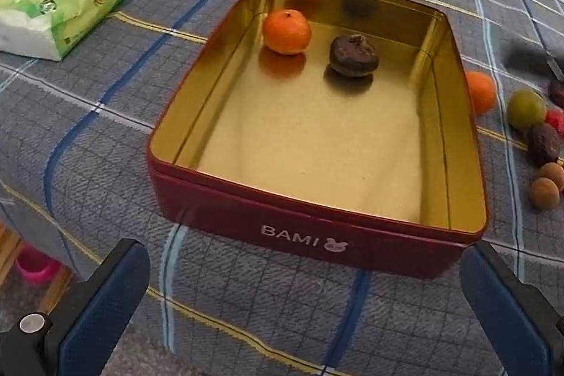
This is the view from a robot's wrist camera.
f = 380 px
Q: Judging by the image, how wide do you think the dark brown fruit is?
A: My estimate is 4.0 centimetres.
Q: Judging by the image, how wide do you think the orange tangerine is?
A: My estimate is 4.1 centimetres.
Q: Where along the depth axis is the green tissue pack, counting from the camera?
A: Looks like 26.5 centimetres.
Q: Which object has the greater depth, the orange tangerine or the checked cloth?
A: the orange tangerine
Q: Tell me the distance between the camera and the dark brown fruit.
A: Depth: 29.5 centimetres.
